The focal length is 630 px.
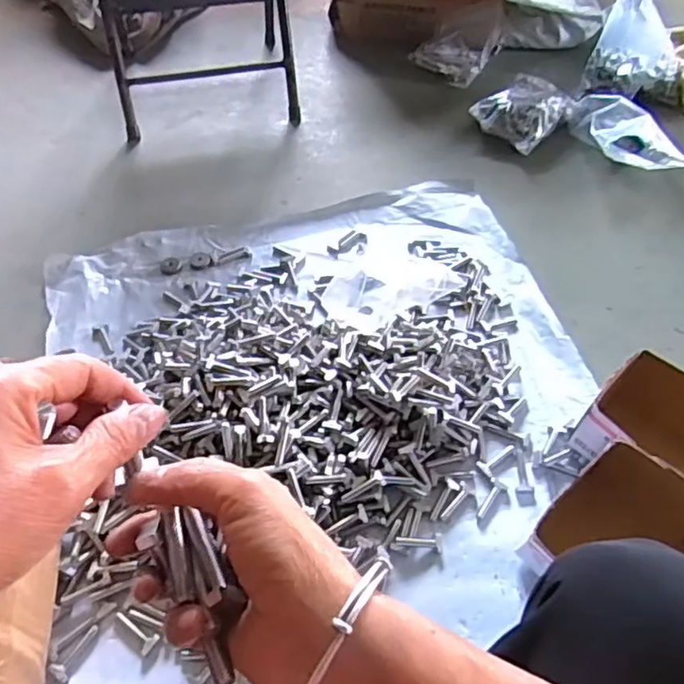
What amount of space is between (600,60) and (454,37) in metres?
0.316

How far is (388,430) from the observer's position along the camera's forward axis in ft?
2.458

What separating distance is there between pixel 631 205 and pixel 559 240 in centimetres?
15.6

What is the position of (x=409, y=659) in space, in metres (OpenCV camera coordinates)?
(0.025, 0.115, 0.230)

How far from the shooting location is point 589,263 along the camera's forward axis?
964mm

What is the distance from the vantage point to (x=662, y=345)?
0.882 m

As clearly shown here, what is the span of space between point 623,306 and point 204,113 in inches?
33.40

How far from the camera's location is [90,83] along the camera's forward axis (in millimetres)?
1270

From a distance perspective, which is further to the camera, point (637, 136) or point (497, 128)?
point (497, 128)

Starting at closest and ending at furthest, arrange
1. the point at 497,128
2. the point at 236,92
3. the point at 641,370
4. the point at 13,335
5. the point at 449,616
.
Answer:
the point at 449,616, the point at 641,370, the point at 13,335, the point at 497,128, the point at 236,92

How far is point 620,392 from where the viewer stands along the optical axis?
2.578 feet

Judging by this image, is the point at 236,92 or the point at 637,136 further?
the point at 236,92

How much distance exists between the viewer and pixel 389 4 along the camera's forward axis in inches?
51.60

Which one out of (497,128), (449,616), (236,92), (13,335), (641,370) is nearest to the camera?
(449,616)

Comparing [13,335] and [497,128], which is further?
[497,128]

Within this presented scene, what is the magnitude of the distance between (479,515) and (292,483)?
0.220 metres

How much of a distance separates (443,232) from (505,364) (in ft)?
0.885

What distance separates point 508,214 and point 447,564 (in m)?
0.588

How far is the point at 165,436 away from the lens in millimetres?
728

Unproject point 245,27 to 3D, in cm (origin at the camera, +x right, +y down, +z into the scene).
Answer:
(-21.9, -71.4, 141.0)

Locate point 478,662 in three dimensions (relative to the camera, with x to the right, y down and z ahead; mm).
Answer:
(50, 119, 235)

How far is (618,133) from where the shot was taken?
1.045m

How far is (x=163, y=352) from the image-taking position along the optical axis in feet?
2.624
